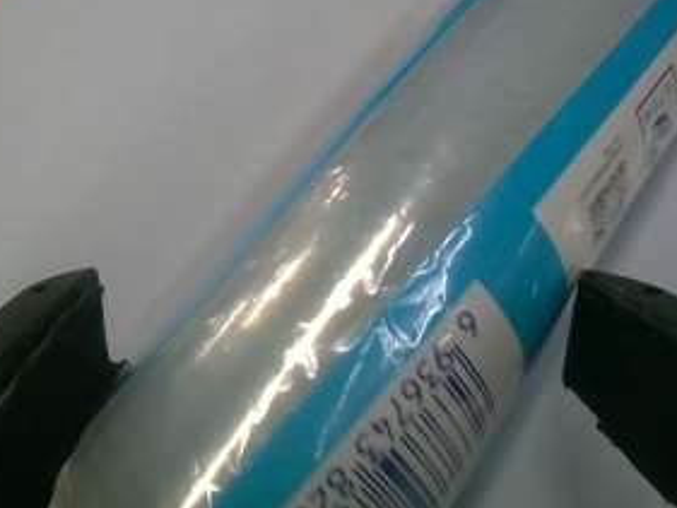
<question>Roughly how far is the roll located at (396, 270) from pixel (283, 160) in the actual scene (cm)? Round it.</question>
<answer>10 cm</answer>
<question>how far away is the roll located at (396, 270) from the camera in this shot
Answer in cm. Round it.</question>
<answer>7 cm</answer>
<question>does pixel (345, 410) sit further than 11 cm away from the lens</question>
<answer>No</answer>
